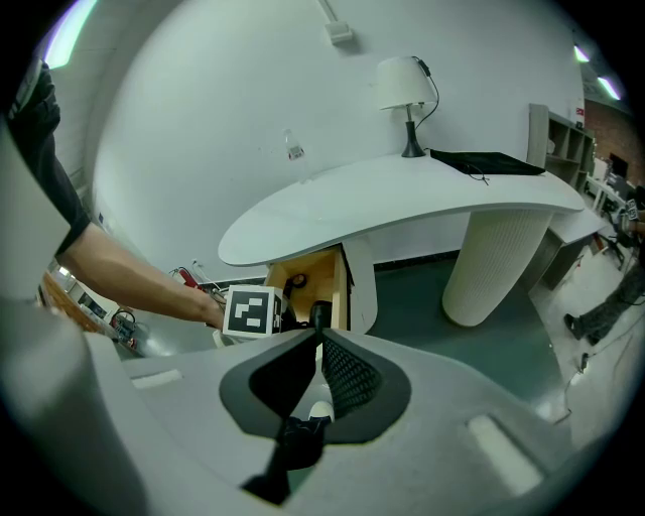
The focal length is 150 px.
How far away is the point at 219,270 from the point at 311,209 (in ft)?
4.695

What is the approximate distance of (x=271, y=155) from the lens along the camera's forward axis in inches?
25.78

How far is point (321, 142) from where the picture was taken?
596mm

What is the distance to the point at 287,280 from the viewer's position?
20.93 inches

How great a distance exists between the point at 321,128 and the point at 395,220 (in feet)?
1.980

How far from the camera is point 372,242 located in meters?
0.946

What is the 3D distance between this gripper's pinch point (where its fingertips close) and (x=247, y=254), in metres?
0.259

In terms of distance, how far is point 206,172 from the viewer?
726 millimetres

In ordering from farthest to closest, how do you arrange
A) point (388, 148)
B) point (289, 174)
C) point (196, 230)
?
point (196, 230) > point (289, 174) > point (388, 148)

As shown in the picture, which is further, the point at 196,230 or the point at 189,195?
the point at 196,230

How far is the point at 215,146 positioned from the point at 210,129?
0.325 feet

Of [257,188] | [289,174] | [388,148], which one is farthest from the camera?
[257,188]

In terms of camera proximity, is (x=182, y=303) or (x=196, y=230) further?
(x=196, y=230)

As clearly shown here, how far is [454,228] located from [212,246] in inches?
71.07

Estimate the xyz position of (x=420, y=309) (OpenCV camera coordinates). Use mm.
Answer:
(592, 319, 783)

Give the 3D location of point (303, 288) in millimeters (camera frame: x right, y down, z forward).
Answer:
(-56, 110, 504)

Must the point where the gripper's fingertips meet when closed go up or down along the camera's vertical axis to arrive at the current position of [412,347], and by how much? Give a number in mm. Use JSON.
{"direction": "down", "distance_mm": 422}

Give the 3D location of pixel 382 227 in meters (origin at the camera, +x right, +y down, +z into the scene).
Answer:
(0.101, -0.047, 0.238)

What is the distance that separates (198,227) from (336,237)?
128.1cm

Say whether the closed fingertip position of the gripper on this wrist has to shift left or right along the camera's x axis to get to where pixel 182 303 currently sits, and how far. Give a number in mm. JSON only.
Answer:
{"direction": "left", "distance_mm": 219}

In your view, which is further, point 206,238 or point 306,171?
point 206,238

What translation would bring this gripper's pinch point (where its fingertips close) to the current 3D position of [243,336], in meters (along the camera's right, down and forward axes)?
(-0.092, 0.050, 0.065)

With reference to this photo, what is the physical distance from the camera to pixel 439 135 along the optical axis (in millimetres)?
467

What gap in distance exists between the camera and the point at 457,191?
0.231 m

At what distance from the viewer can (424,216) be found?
0.221 metres

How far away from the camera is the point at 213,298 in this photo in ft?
0.740

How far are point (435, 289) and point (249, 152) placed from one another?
132.6cm
